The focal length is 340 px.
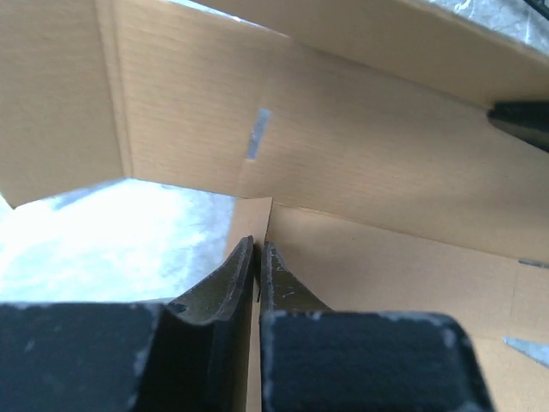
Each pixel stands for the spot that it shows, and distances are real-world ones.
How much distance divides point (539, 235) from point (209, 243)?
0.181m

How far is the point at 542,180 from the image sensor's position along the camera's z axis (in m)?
0.150

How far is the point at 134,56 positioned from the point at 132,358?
11.3cm

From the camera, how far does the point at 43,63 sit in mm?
109

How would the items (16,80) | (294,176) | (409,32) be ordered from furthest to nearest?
(294,176) > (16,80) > (409,32)

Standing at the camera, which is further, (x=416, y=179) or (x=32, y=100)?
(x=416, y=179)

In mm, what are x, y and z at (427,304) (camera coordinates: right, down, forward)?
(90, 58, 199)

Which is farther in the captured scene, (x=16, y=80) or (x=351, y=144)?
(x=351, y=144)

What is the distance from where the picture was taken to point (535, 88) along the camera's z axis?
90mm

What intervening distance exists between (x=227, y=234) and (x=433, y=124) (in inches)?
4.23

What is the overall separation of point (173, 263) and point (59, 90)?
0.295 feet

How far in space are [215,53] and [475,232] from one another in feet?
0.547

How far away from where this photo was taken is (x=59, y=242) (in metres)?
0.159

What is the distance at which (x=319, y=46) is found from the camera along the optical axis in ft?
0.346

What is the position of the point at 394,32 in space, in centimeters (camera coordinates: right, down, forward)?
(3.0, -4.3, 8.4)

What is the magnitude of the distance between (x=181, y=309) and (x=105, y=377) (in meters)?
0.046

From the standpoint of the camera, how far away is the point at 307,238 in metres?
0.182

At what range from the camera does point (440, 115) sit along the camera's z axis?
0.412ft

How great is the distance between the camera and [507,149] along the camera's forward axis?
0.136m

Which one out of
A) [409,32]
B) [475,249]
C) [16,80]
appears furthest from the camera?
[475,249]

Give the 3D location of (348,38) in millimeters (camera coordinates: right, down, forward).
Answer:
(21, -47, 93)

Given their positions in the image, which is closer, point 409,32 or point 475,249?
point 409,32

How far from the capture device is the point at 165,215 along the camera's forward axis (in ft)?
0.559
